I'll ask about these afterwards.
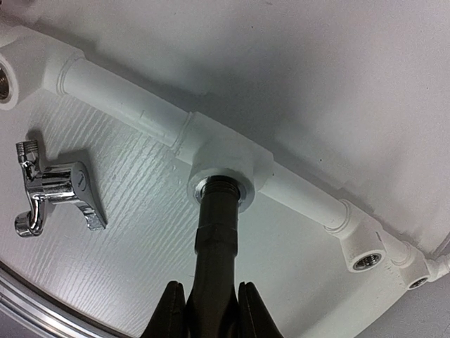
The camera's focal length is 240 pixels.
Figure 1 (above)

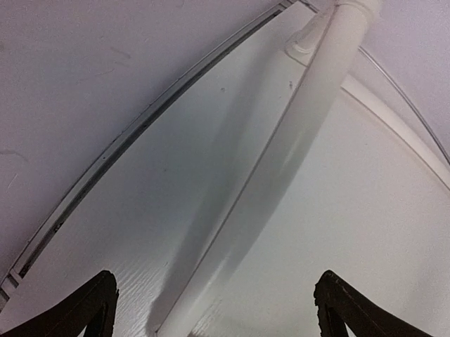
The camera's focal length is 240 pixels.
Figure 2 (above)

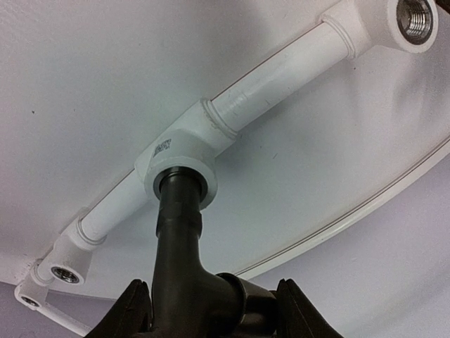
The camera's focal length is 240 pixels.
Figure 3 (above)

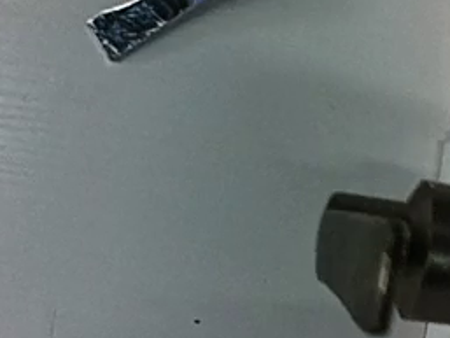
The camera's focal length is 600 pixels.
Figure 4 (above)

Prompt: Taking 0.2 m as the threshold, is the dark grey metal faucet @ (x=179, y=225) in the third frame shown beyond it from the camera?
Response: no

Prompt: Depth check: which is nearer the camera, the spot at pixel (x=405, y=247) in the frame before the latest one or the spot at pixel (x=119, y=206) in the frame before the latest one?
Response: the spot at pixel (x=119, y=206) in the frame before the latest one

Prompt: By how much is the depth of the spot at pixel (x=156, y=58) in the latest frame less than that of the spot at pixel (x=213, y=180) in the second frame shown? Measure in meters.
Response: 0.064 m

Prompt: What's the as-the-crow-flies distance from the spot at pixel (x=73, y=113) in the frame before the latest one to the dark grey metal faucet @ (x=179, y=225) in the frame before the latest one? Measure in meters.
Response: 0.099 m

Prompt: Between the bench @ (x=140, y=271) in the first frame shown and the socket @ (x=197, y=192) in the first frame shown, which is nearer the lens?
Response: the socket

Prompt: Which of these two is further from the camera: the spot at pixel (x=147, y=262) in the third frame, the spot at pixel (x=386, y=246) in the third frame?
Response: the spot at pixel (x=386, y=246) in the third frame

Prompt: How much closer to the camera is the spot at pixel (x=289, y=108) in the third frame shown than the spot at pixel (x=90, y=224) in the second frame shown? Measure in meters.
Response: 0.043 m

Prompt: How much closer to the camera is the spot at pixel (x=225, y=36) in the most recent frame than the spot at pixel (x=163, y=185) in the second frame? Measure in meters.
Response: 0.048 m

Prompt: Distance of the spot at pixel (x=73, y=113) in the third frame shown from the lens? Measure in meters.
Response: 0.128 m

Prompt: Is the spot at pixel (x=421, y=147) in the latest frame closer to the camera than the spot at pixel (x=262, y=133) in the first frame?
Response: no

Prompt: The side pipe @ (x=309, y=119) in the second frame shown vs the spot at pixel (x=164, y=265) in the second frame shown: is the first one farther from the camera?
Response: no

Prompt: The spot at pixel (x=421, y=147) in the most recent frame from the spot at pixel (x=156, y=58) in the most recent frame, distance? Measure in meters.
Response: 0.104 m

